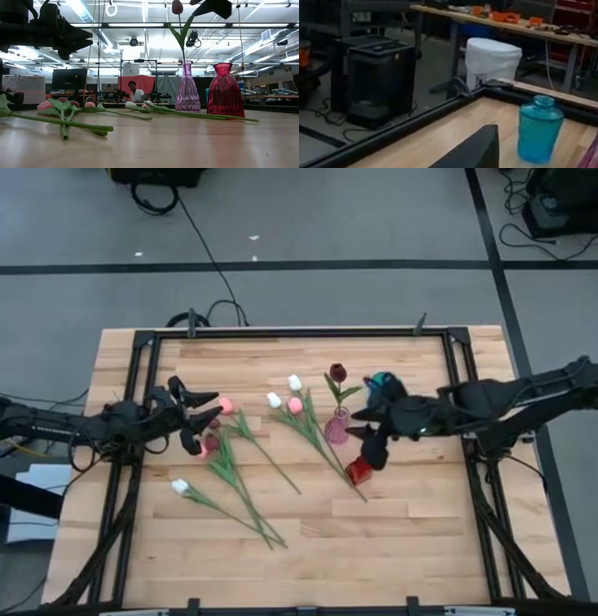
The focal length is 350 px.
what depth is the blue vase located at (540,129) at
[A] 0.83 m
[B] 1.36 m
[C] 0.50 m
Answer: C
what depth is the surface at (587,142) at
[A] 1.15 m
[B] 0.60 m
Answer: B
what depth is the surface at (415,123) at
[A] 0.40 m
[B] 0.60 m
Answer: B
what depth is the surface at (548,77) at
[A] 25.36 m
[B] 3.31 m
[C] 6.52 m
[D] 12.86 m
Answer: B
